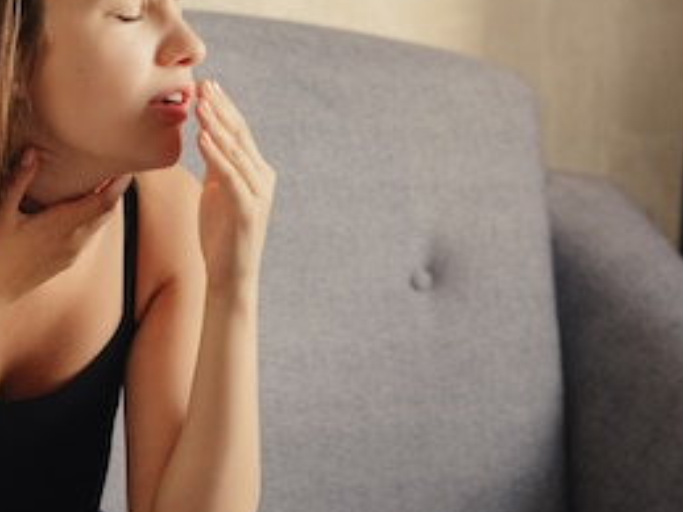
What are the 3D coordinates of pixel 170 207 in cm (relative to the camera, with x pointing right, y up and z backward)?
(-13, 4, -153)

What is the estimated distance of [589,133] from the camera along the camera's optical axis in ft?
9.32

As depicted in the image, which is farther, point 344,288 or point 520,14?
point 520,14

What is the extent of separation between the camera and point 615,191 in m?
2.49

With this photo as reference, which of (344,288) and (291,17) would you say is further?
(291,17)

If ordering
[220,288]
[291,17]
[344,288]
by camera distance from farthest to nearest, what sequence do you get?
[291,17], [344,288], [220,288]

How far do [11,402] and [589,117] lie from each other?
1566 mm

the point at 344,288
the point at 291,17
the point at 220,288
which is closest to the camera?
the point at 220,288

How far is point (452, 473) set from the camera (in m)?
2.16

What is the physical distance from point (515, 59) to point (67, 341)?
142 cm

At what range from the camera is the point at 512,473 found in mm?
2218

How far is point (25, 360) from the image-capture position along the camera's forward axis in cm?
144

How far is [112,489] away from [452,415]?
17.6 inches

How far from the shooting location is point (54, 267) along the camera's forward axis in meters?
1.37

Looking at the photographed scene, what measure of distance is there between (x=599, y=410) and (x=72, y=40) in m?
1.10

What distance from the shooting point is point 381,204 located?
2154mm

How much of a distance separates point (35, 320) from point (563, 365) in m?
1.01

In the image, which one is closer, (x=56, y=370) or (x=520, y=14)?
(x=56, y=370)

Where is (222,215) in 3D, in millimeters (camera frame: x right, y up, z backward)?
(-84, 29, -1408)

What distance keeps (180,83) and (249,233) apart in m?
0.13

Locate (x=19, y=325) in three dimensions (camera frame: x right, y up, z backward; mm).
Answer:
(-235, -51, -1442)

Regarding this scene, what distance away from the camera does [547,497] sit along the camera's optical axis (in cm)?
226

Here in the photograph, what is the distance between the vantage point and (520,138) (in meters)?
2.32
